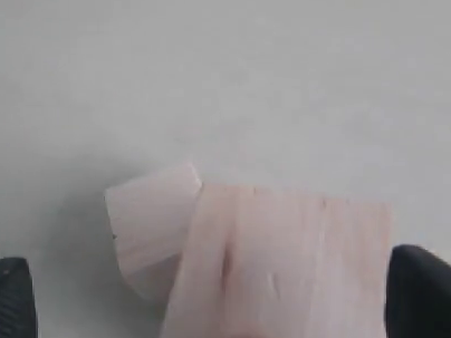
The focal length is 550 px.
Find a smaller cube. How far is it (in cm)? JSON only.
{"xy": [149, 222], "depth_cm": 26.8}
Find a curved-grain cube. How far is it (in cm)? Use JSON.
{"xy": [276, 296], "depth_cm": 14.9}
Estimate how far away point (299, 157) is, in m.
0.327
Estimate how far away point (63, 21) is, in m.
0.432
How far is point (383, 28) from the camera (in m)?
0.365
